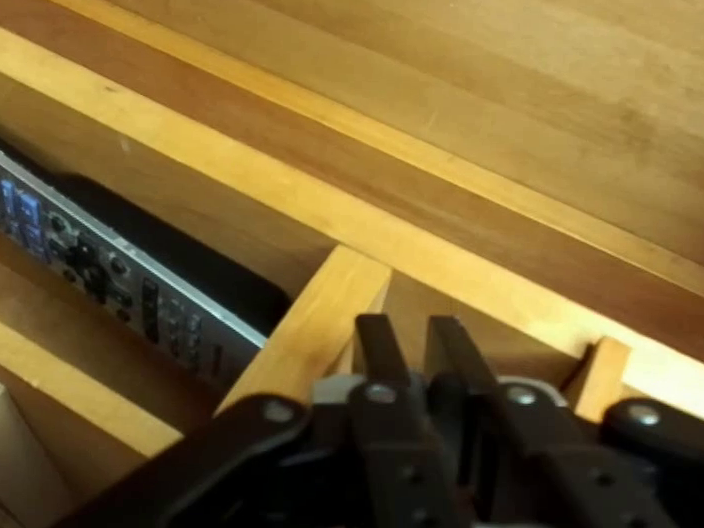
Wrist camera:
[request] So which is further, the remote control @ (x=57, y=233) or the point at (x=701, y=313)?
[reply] It would be the point at (x=701, y=313).
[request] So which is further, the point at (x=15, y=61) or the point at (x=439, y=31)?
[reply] It would be the point at (x=439, y=31).
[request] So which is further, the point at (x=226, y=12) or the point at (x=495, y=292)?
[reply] It would be the point at (x=226, y=12).
